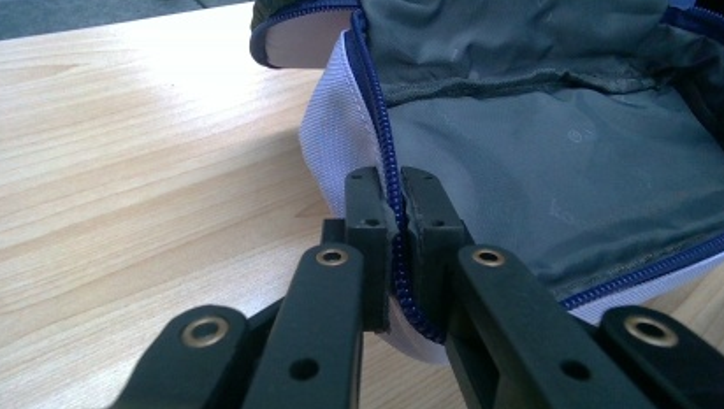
> What distance is point column 375, row 364 from the camera at? Give it in m. Tell me briefly.
The depth is 0.191 m.
> what is distance of point column 88, row 176 to the camera
Give it in m. Tell me briefly.
The depth is 0.216 m.
> Tell me the distance from the viewpoint to point column 614, row 376. Give it in m. Tell me briefly.
Its depth is about 0.048 m.
> What's the length of the vector from point column 579, row 104 to point column 375, row 364? Give it in m. Tell me briefly.
About 0.166 m apart.
> So how far away from us is point column 129, row 243 in this picture? Give it in m. Tell me briefly.
Around 0.200 m.
> Point column 503, row 18 is how far from the camera? Give it in m. Tell me briefly.
It's about 0.183 m away.
> What's the depth of point column 702, row 111 in this frame? Give it in m. Tell me briefly.
0.190 m, roughly.
> Camera distance of point column 579, row 104? Give it in m. Tell me briefly.
About 0.190 m from the camera.
